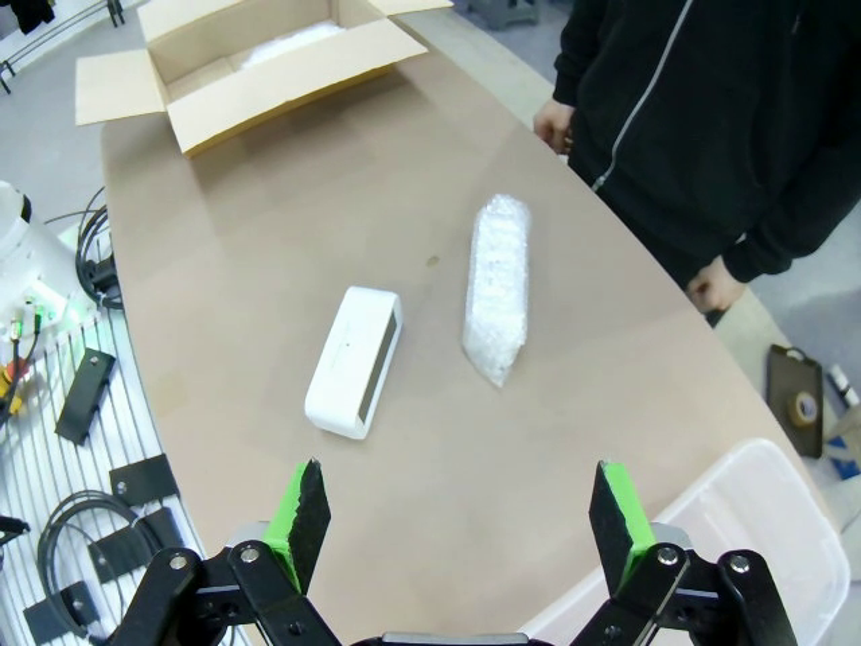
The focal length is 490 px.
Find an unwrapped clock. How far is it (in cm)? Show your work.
Position in the image: (354, 362)
Edges: (331, 433), (377, 289)
Apparent size = sqrt((377 - 331)^2 + (433 - 289)^2) = 151 px
Physical size ≈ 13.8 cm
Depth = focal length * physical size / apparent size = 490 * 13.8 / 151 = 44.8 cm
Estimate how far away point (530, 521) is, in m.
0.429
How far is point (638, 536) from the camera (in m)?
0.098
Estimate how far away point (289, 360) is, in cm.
49.9
